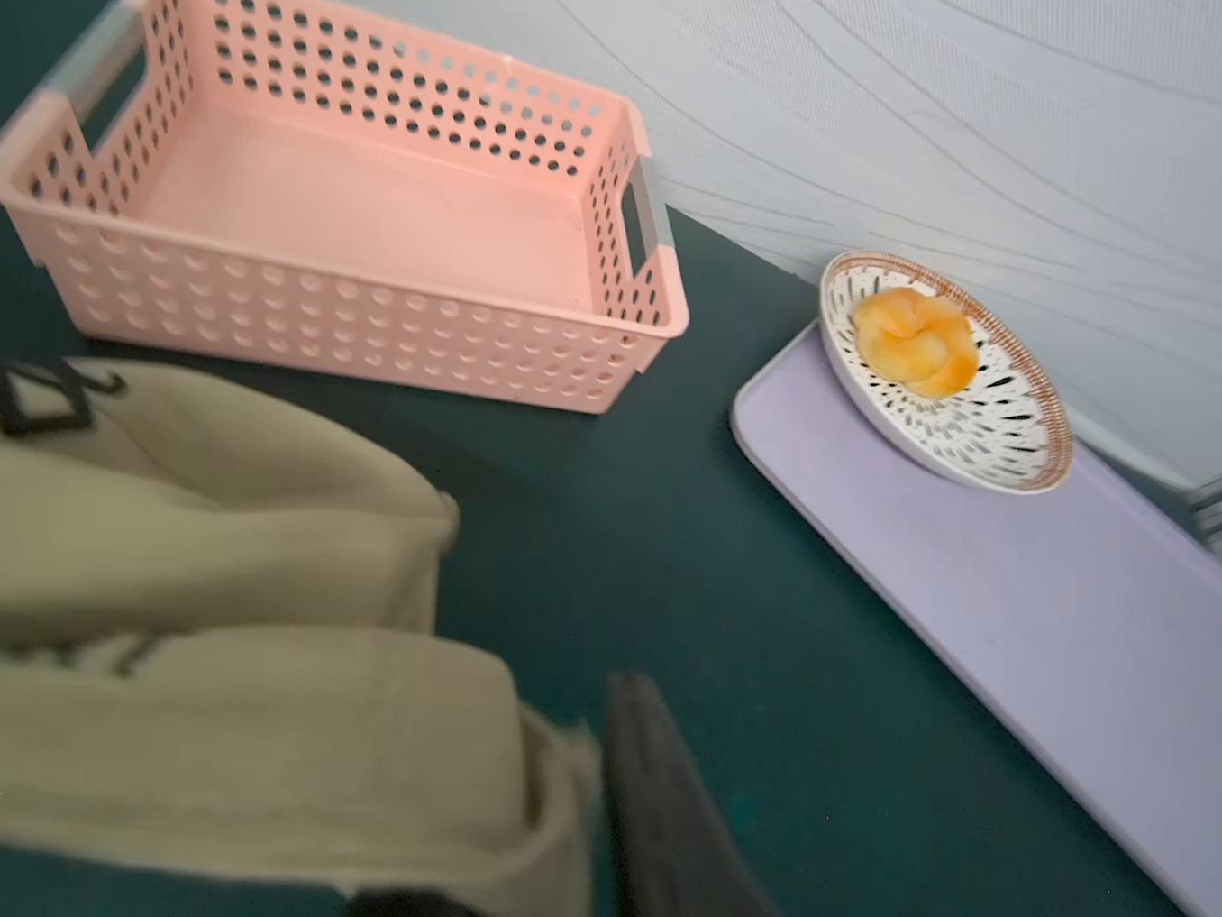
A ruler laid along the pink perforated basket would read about 32.0 centimetres.
